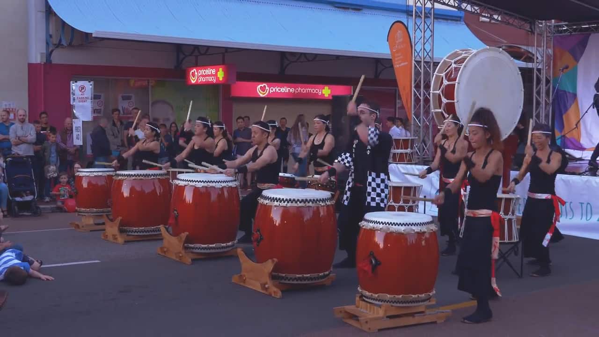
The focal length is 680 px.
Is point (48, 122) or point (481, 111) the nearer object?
point (481, 111)

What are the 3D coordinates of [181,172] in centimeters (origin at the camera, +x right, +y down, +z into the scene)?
(-247, 8, 1430)

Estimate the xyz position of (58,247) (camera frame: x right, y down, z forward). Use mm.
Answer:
(-3357, 1106, 9500)

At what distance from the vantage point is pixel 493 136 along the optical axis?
20.1 feet

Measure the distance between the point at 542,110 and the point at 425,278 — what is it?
12099 millimetres

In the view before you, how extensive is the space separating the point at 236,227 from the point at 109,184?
3315mm

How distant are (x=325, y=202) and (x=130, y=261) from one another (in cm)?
300

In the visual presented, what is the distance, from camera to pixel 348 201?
26.8ft

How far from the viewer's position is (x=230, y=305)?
6.54 m

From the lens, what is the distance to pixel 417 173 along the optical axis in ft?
43.8

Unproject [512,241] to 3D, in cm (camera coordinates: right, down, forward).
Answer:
(274, 94, 876)

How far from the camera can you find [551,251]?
974cm

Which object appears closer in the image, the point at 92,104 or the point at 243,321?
the point at 243,321

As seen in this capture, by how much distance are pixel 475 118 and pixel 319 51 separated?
11201 millimetres

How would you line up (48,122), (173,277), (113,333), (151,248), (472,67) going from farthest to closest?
(48,122), (472,67), (151,248), (173,277), (113,333)

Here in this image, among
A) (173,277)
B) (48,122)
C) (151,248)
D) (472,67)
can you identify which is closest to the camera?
(173,277)

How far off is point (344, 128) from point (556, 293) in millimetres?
6589

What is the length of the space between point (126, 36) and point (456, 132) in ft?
27.5

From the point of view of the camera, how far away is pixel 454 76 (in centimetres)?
1210

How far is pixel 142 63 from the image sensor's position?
687 inches

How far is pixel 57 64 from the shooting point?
1605 centimetres

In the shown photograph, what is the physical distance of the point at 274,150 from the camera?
8719 mm

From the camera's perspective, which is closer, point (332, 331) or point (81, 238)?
point (332, 331)
